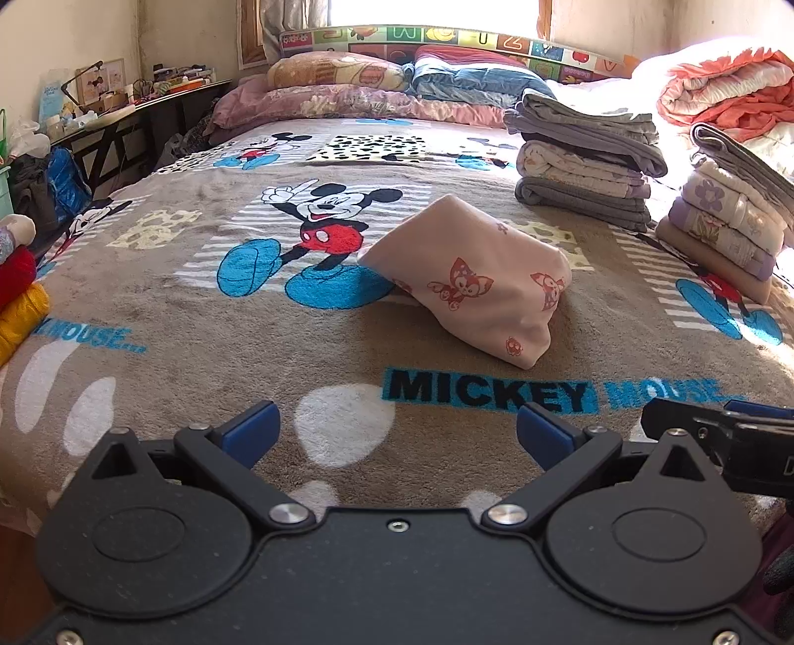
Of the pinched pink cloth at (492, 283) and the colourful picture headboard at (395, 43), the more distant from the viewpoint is the colourful picture headboard.
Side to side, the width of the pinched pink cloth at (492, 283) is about 9.9 centimetres.
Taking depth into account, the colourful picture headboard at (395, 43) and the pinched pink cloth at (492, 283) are 167.6 centimetres apart.
